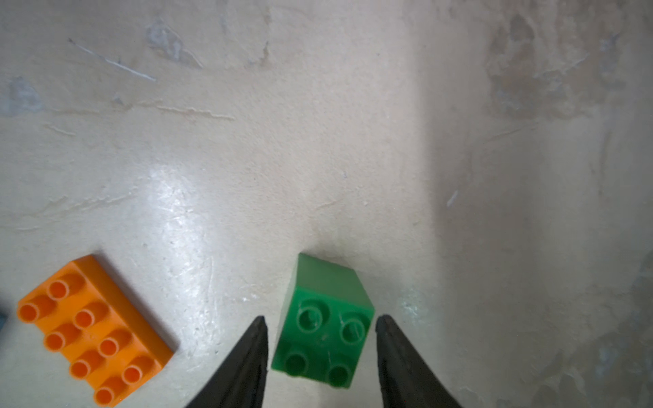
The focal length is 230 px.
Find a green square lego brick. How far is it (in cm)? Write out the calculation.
Pixel: (330, 316)
Endpoints: (287, 311), (367, 333)
Size in pixels = √((367 − 287)² + (333 − 311)²) = 83 px
Actual size ≈ 3.0 cm
Distance from the camera = focal length × actual size / size in pixels = 230 × 3.0 / 83 = 8.3 cm
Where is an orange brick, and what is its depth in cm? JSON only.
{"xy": [91, 325], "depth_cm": 10.4}
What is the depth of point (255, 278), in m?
0.12
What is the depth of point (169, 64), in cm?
11.0
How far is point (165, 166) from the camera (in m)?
0.11
